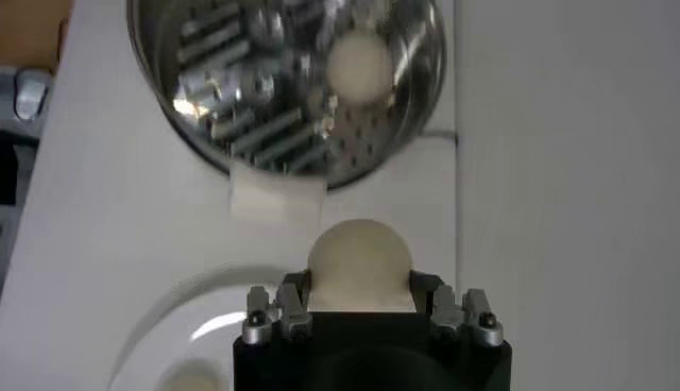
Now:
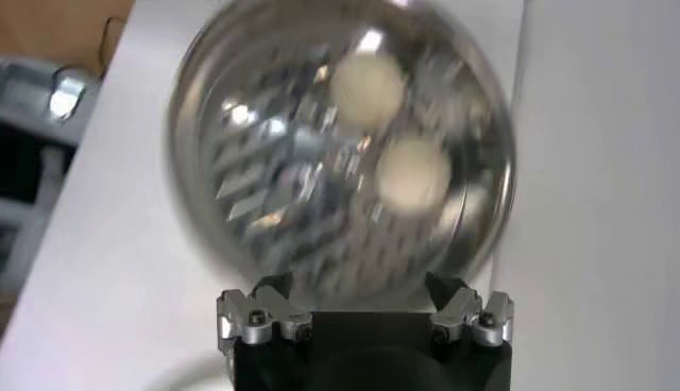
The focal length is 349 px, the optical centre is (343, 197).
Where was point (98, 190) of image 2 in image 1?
[78, 151]
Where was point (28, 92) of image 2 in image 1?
out of view
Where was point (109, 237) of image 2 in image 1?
[94, 192]
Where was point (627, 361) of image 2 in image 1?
[576, 262]
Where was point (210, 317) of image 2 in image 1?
[197, 256]
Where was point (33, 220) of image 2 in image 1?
[12, 217]
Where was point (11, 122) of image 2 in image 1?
out of view
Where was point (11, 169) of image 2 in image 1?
out of view
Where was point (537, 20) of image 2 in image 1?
out of view
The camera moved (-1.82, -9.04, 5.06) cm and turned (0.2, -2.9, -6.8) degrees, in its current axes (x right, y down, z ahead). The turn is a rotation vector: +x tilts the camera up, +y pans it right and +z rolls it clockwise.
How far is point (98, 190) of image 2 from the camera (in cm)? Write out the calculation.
Same point in image 1: (78, 151)
Lens distortion: small
Without the rotation = (78, 151) rotated by (-0.2, 2.9, 6.8) degrees = (112, 125)
Parallax in y = 125 - 190 = -65 px
Pixels from centre = 125 - 197 = -72 px
Depth = (focal length * move down - pixels from centre * move ahead) / parallax = (349 * (-9.04) - (-72) * 5.06) / (-65) = (-3154.96 - (-364.32)) / (-65) = -2790.64 / (-65) = 42.9 cm
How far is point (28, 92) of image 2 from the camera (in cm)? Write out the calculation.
Same point in image 1: out of view, so can't triangulate
Depth by eye: about 85.2 cm
